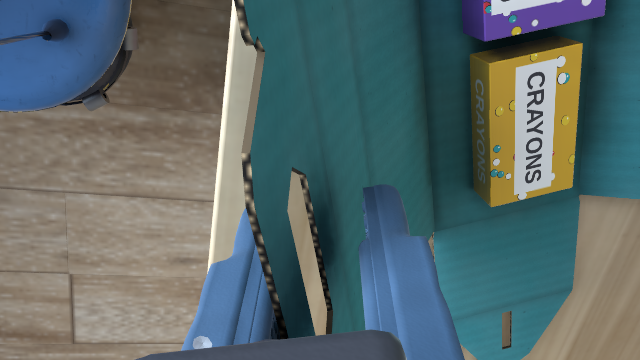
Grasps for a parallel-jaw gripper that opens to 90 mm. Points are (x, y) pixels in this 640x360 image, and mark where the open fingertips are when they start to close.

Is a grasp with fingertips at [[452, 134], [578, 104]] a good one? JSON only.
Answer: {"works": true}

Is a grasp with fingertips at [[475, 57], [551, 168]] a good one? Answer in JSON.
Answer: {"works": false, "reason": "too_narrow"}

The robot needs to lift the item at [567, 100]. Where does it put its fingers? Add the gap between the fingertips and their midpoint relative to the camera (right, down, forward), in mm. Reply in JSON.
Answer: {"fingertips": [[440, 142], [589, 92]], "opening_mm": 81, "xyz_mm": [98, -32, 254]}

